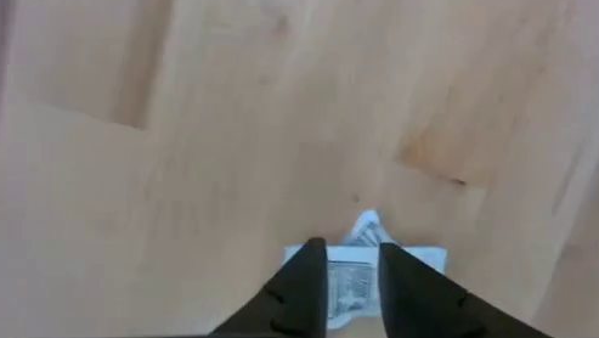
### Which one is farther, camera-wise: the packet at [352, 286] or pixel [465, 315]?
the packet at [352, 286]

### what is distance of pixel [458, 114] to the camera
about 14.8 cm

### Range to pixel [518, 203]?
about 15.7 cm

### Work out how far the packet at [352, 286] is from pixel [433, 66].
about 8.8 cm

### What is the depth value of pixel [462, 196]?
about 15.3 cm

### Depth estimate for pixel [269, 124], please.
about 14.0 cm

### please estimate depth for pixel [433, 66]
about 14.4 cm

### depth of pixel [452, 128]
about 14.8 cm

